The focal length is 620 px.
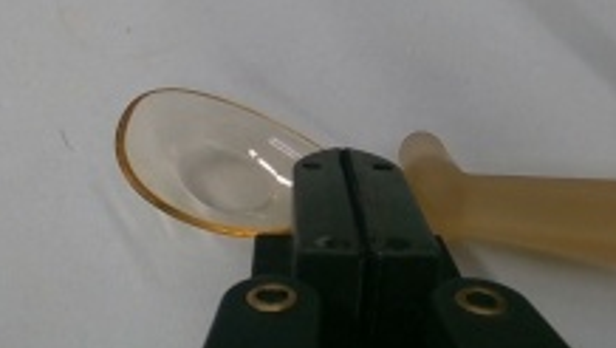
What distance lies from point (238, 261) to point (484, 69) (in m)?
0.064

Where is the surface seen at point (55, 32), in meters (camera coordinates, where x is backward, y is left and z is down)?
(-0.134, 0.057, -0.032)

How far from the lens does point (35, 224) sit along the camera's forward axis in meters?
0.117

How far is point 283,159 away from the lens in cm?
12.2

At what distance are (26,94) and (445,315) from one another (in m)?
0.102

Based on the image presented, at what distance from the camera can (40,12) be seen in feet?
0.448

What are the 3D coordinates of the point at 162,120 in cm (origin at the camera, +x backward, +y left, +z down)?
(-12.5, 3.0, -1.1)

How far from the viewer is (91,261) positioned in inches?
4.48

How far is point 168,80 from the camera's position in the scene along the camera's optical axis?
5.08 inches

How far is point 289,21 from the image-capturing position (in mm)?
134

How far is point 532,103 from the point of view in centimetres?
12.6

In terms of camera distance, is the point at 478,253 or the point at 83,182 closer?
the point at 478,253

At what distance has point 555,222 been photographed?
0.309 ft

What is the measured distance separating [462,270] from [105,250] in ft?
0.211

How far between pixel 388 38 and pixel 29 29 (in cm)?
8.0

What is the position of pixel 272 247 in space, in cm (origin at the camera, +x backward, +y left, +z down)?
(-8.7, 0.5, 1.0)

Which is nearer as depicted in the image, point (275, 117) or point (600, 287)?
point (600, 287)

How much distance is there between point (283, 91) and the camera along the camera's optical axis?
0.128m
